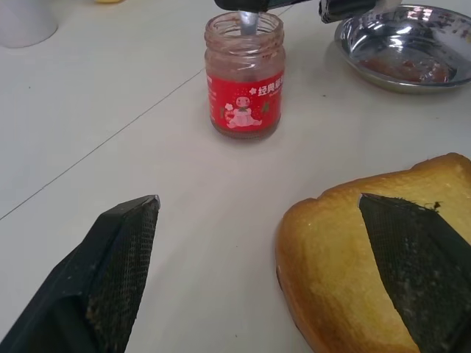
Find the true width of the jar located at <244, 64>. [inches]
2.0
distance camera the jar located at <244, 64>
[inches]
6.9
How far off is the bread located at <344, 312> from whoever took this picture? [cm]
13.6
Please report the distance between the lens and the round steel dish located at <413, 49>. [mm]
293
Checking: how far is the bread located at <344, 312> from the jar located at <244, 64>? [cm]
14.7
